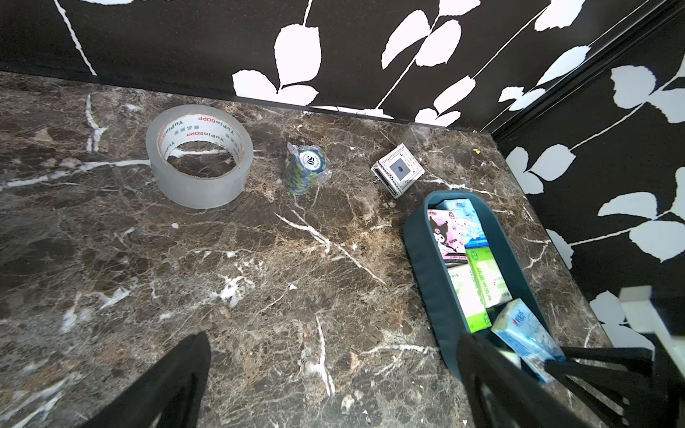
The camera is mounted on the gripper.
Has the spot at (395, 184) got more than 20 in of space between it and the camera? Return a boolean. False
the depth at the spot at (504, 220)? (in inches) 21.7 in
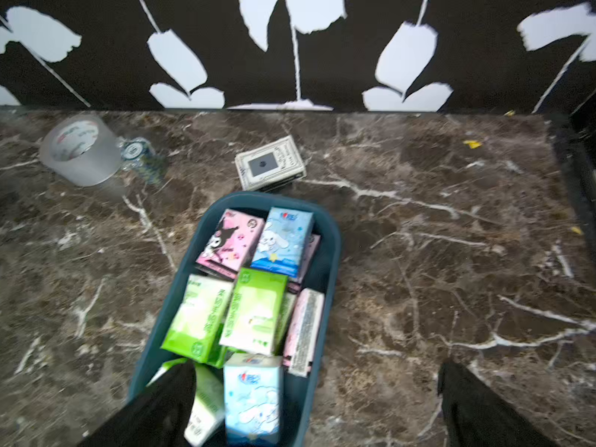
Has the spot at (157, 176) got more than 11 in of space between it and the camera? Return a boolean. True
the depth at the spot at (595, 366)? (in inches) 9.6 in
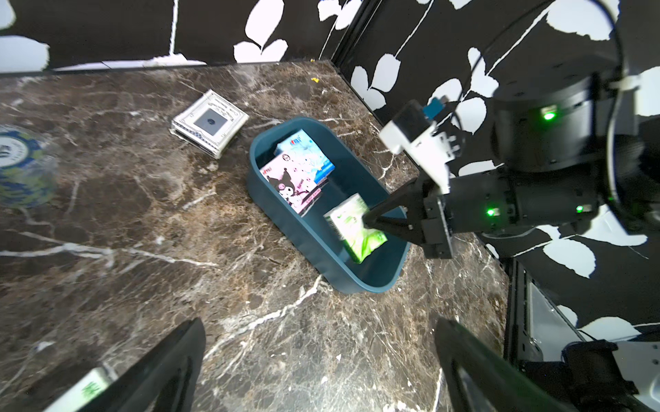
Has the spot at (283, 209) got more than 15 in of space between it and the camera? Return a boolean. False
the depth at the spot at (172, 199)? (in inches) 10.6 in
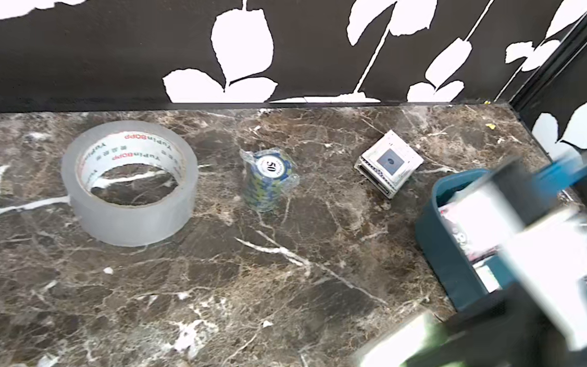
Has the spot at (137, 365) got more than 20 in of space between it and the camera? Return a boolean. False
the depth at the spot at (64, 261)? (in inches) 12.6 in
